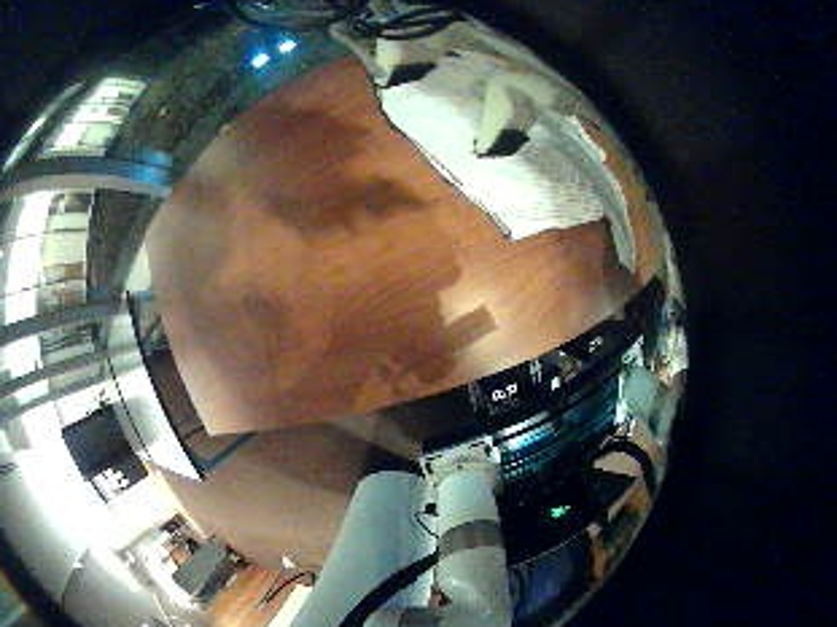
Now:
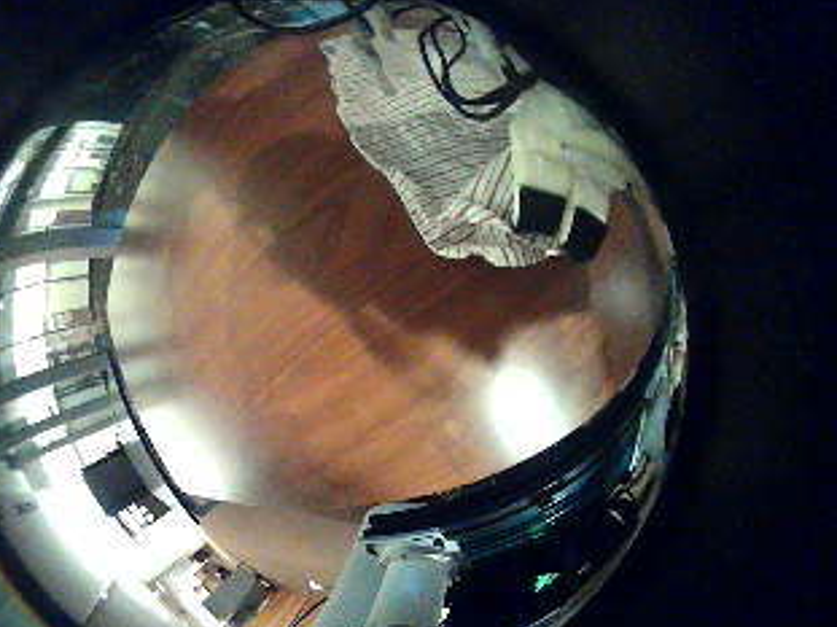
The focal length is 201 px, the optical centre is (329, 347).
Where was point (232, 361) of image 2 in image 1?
[383, 265]
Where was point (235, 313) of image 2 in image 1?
[396, 231]
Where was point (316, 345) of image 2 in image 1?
[459, 260]
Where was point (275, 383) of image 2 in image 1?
[423, 282]
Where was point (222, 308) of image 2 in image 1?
[382, 226]
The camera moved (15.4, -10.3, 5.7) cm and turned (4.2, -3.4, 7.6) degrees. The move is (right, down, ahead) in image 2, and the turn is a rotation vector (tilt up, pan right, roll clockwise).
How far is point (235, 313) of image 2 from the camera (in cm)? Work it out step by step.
Match in image 1: (396, 231)
Lens distortion: too large to triangulate
Depth ≈ 15.9 cm
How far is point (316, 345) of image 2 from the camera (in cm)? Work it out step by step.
Match in image 1: (459, 260)
Lens distortion: too large to triangulate
Depth ≈ 13.4 cm
